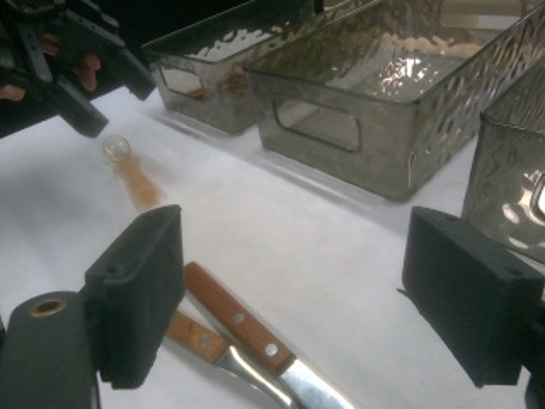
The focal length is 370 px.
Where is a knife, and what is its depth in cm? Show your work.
Pixel: (314, 385)
Opposite edges: (250, 357), (272, 333)
Span in the image = √((272 − 250)² + (357 − 333)²) = 33 px
Physical span ≈ 1.6 cm
Depth = focal length × physical span / span in the image = 370 × 1.6 / 33 = 17.9 cm
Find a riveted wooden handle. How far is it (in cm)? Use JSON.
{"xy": [261, 345], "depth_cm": 18.0}
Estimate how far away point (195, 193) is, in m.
0.316
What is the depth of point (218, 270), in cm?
24.5
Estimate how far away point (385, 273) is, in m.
0.218
